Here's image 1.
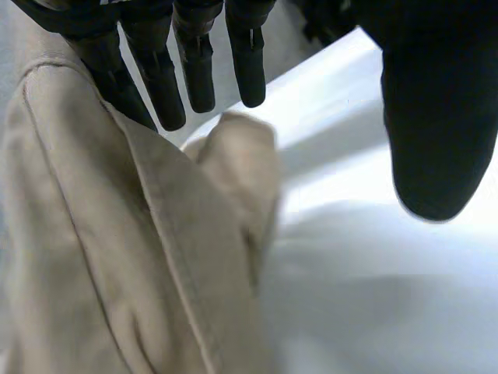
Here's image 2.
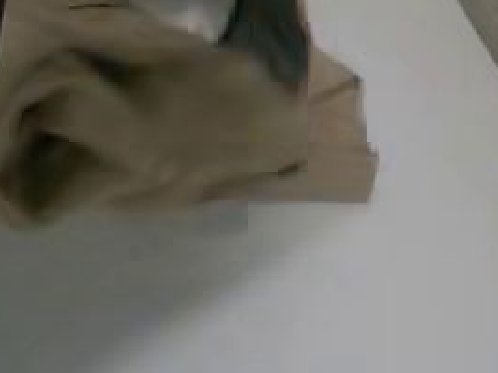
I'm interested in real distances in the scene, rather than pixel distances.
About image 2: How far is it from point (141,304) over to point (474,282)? 0.249m.
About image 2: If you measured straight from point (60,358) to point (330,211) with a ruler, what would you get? 0.172m.
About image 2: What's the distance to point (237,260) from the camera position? 0.340m.
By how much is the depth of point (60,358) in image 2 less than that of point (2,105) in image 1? 0.331m.
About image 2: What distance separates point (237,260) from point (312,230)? 0.056m.
